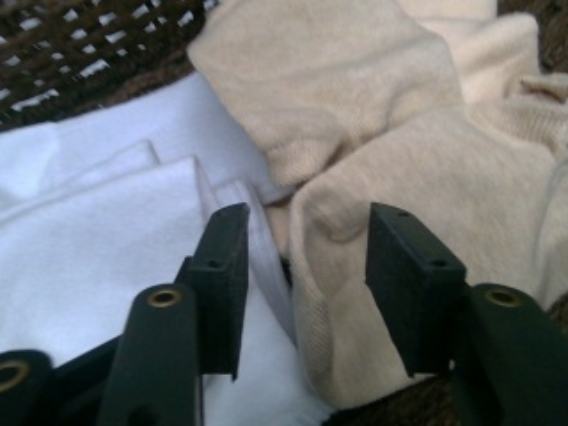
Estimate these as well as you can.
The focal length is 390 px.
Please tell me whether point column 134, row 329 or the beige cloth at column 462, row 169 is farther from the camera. beige cloth at column 462, row 169
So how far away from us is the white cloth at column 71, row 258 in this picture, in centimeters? 10.9
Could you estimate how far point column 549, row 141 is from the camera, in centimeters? 12.1
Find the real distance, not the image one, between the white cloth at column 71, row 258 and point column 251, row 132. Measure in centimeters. 6.3
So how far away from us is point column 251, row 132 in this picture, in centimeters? 10.8
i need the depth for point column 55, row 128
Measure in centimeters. 15.2
